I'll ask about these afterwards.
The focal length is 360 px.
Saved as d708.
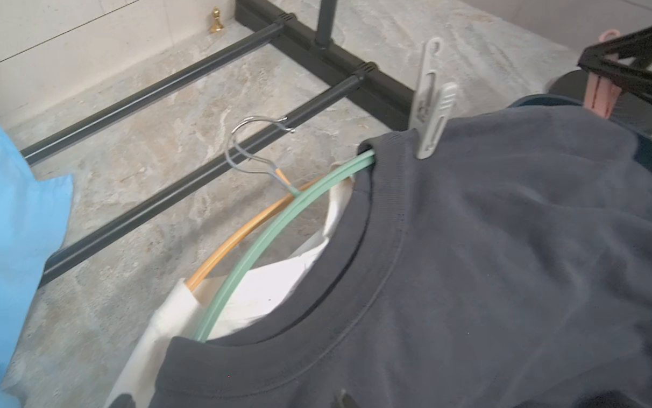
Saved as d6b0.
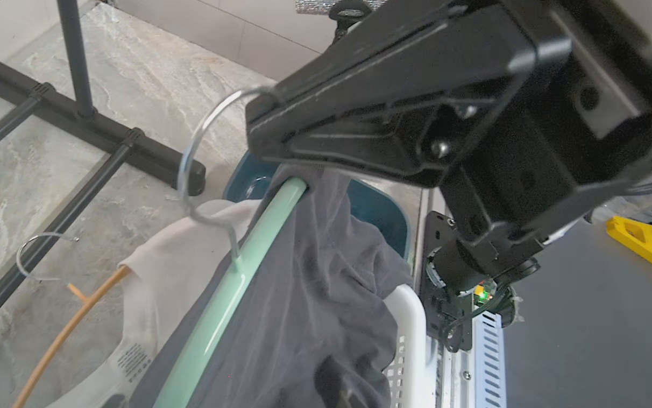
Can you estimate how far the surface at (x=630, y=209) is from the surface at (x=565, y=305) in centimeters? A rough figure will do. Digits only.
29
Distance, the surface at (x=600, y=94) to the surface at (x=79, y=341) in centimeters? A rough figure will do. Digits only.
43
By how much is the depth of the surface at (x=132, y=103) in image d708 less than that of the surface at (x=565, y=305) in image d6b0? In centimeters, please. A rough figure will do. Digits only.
23
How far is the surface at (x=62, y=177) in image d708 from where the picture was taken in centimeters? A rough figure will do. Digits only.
36
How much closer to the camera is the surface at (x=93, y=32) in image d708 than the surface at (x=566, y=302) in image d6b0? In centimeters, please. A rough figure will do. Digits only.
22
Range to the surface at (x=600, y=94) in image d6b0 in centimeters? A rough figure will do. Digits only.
12
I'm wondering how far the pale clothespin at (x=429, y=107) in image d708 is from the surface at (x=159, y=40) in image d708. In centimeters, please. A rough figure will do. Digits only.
46
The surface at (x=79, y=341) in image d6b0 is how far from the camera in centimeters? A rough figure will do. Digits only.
34
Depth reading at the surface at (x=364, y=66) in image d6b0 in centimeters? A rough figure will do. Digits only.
13
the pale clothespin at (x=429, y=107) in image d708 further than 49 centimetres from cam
nope
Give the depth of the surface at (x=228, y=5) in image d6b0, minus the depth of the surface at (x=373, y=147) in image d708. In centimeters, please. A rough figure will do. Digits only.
39
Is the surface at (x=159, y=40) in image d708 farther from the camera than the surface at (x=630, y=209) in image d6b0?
nope
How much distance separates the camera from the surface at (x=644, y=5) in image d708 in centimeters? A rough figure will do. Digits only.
61
